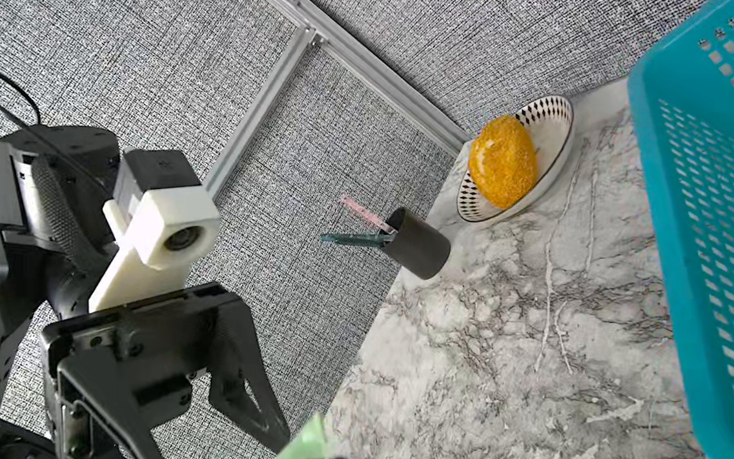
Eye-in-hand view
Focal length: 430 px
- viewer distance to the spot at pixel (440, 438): 0.529 m
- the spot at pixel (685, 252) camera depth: 0.287 m
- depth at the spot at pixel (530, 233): 0.602 m
